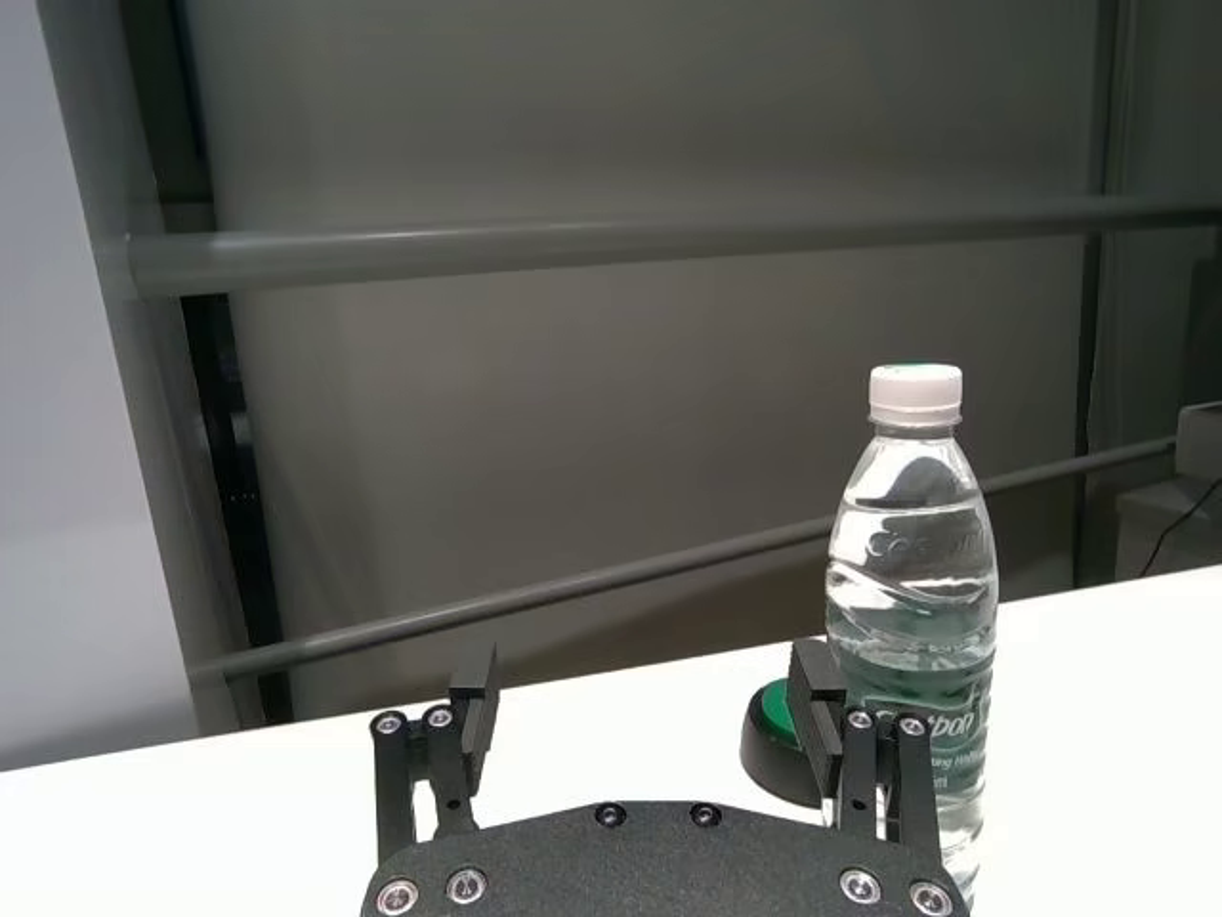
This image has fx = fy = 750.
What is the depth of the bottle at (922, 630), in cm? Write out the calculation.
Actual span ≈ 5.7 cm
Opposite edges: (828, 625), (994, 634)
Apparent span = sqrt((994 - 828)^2 + (634 - 625)^2) = 166 px
Depth = focal length * actual span / apparent span = 750 * 5.7 / 166 = 25.8 cm
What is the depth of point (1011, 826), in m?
0.344
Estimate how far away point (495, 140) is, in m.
0.824
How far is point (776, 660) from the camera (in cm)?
50.8
